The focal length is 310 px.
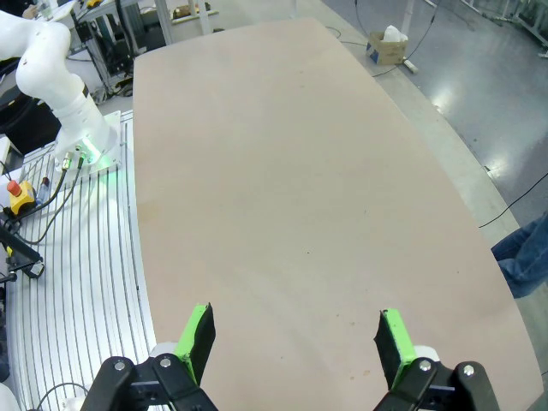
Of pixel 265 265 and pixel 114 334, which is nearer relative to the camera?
pixel 265 265

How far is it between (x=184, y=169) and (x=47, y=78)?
0.402m

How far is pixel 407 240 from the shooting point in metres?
0.490

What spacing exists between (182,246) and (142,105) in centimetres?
41.5

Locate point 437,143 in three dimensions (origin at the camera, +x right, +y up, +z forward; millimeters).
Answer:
(1036, 448, 1743)

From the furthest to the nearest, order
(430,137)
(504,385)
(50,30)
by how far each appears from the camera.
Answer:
1. (430,137)
2. (50,30)
3. (504,385)

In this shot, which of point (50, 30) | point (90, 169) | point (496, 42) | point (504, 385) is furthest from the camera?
point (496, 42)

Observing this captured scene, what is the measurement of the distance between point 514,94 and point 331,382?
293.5cm

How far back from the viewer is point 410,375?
7.9 cm

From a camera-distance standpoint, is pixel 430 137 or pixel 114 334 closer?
pixel 114 334

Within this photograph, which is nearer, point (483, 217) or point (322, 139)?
point (322, 139)

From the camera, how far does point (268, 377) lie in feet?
1.312

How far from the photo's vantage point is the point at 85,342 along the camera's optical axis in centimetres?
55.7

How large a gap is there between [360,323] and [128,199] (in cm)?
61.5

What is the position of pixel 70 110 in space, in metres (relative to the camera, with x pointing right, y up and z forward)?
(-0.529, 0.267, 0.647)

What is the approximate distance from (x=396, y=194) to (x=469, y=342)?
0.959 ft

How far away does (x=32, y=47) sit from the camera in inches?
17.80

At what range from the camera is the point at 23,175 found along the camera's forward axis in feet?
2.611

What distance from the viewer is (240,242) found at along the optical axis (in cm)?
50.4

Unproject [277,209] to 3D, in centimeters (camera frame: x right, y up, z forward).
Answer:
(0.5, 0.8, 53.2)

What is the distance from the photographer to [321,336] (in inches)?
16.71

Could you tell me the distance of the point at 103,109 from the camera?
77.84 inches

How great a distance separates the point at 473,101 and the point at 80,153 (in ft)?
8.246
